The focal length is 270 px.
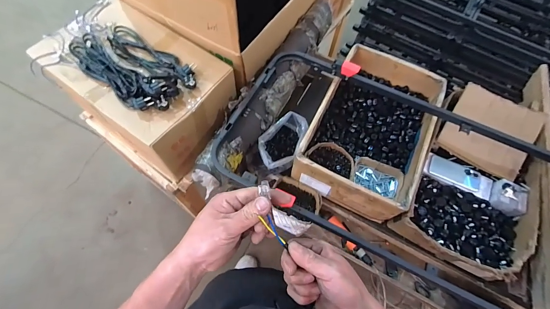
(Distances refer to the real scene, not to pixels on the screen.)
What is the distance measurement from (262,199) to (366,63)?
865mm

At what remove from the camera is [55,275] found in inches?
54.90

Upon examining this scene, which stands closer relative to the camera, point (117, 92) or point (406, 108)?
point (117, 92)

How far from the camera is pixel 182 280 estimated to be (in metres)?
0.354

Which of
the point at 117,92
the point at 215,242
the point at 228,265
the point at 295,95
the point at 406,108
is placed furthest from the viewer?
the point at 228,265

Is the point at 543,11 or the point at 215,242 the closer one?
the point at 215,242

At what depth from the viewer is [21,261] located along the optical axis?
138.3cm

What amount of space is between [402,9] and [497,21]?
1214 millimetres

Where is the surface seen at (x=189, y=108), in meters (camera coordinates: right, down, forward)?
(-0.239, -0.130, 0.766)

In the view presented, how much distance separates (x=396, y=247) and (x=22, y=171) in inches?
81.32

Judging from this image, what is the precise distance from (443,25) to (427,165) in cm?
99.4

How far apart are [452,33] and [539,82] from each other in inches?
22.72

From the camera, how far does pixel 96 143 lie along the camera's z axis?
1638mm

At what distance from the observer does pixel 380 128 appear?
0.970 metres

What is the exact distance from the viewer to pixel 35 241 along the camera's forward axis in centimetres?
141.1

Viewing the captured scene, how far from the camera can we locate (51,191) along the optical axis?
5.102ft

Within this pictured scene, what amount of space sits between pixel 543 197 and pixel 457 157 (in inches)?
9.27

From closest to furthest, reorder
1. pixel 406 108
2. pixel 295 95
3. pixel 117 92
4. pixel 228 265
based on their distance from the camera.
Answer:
pixel 117 92
pixel 406 108
pixel 295 95
pixel 228 265

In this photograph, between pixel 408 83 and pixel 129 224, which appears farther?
pixel 129 224

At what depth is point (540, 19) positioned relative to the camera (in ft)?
5.934

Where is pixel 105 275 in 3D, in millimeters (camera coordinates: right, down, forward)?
(-906, 650, 1455)

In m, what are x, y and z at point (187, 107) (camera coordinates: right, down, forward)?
(-0.246, -0.134, 0.765)

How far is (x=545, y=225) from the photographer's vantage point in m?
0.741
